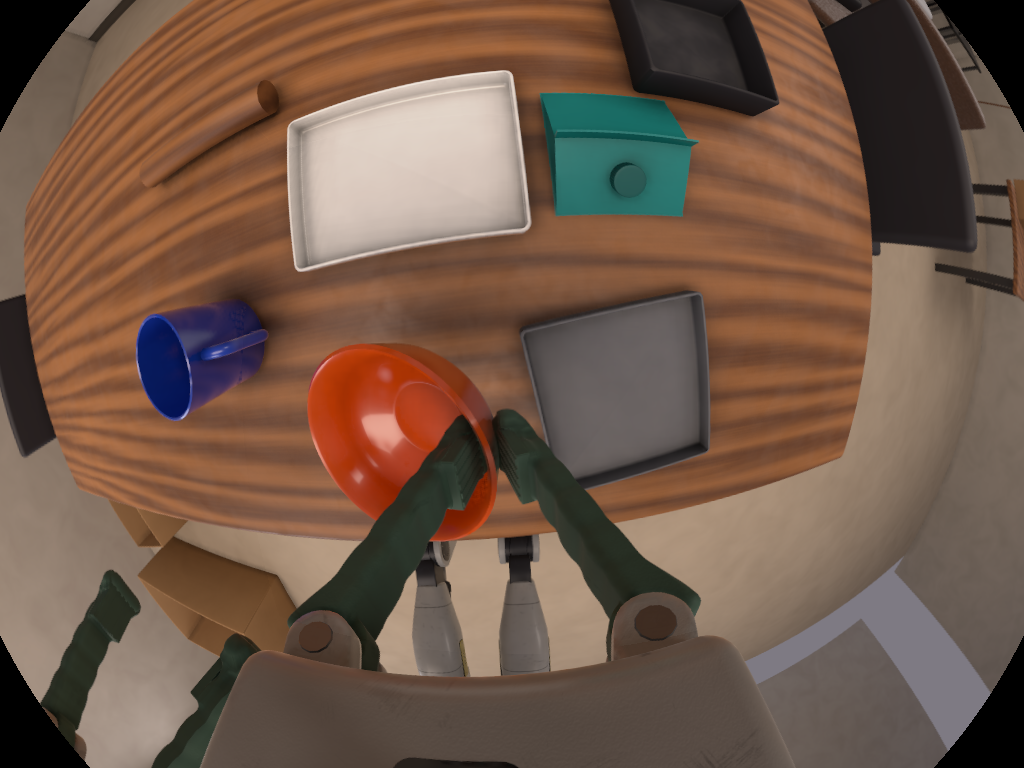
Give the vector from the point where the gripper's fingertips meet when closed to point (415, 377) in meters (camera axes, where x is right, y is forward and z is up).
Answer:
(-0.045, 0.019, 0.032)

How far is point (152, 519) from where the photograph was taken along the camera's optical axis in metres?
1.01

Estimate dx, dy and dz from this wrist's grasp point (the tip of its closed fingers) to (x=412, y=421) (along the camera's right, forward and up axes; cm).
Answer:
(-5.2, 3.5, 0.5)

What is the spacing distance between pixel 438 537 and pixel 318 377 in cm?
11.1

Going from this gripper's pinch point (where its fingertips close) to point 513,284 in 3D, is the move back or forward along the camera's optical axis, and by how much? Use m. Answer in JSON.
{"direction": "forward", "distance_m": 0.129}

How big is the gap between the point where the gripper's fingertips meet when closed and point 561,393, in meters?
0.17

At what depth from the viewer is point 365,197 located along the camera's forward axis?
26.8 cm

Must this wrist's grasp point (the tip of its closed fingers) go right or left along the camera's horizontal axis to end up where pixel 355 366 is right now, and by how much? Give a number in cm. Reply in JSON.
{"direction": "left", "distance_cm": 7.7}

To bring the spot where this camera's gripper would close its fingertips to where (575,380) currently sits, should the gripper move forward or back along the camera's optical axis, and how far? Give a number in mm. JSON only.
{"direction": "forward", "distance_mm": 155}

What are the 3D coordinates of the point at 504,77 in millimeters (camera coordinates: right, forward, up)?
(-7, 223, 277)

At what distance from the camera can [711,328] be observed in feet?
1.05

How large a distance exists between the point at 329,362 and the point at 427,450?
0.09 meters

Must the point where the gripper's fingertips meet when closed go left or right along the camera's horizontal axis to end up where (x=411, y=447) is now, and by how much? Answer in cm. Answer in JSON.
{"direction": "left", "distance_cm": 5.5}

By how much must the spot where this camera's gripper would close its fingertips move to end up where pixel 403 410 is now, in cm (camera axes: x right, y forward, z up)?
(-5.7, 3.4, 1.2)

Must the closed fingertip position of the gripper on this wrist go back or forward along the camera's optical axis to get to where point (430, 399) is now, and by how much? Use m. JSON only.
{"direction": "forward", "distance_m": 0.024}

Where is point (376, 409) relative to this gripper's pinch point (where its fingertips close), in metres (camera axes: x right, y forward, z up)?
(-0.076, 0.034, 0.012)

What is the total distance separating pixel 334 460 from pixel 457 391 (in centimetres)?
11.2

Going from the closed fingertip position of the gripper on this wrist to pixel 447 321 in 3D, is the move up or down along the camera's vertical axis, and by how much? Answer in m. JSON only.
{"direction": "up", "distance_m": 0.086}

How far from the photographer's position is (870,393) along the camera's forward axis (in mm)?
1196

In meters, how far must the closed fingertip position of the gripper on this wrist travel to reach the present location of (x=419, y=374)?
0.06
